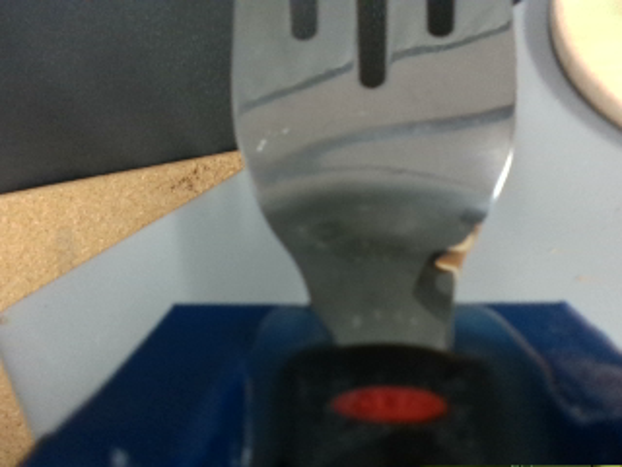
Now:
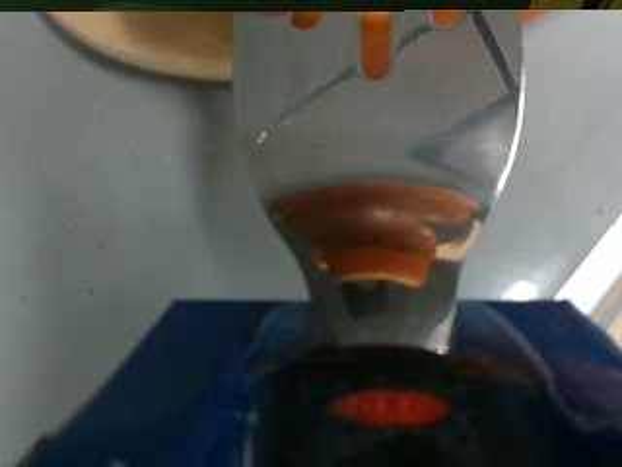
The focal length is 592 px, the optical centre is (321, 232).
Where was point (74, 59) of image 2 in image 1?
[568, 115]
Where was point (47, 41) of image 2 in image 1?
[544, 96]
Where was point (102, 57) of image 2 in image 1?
[593, 119]
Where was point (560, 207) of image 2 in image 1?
out of view
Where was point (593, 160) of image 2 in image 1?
out of view
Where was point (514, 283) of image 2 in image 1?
out of view
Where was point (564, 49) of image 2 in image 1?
out of view
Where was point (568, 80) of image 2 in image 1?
out of view
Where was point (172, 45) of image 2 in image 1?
out of view
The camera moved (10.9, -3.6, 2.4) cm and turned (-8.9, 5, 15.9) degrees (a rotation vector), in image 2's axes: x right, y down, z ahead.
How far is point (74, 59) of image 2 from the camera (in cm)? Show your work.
Match in image 1: (568, 115)
Lens distortion: small
Corrected for the turn = (568, 115) rotated by (8.9, -5, -15.9) degrees = (466, -37)
Shift in x = 466 − 74 = 392 px
Pixels from centre = 466 − 321 = 145 px
Depth = (focal length × move right − pixels from centre × move ahead) ÷ shift = (592 × 10.9 − 145 × 2.4) ÷ 392 = (6452.8 − 348) ÷ 392 = 6104.8 ÷ 392 = 15.6 cm
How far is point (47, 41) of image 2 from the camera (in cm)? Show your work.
Match in image 1: (544, 96)
Lens distortion: small
Corrected for the turn = (544, 96) rotated by (8.9, -5, -15.9) degrees = (439, -51)
Shift in x = 439 − 47 = 392 px
Pixels from centre = 439 − 321 = 118 px
Depth = (focal length × move right − pixels from centre × move ahead) ÷ shift = (592 × 10.9 − 118 × 2.4) ÷ 392 = (6452.8 − 283.2) ÷ 392 = 6169.6 ÷ 392 = 15.7 cm
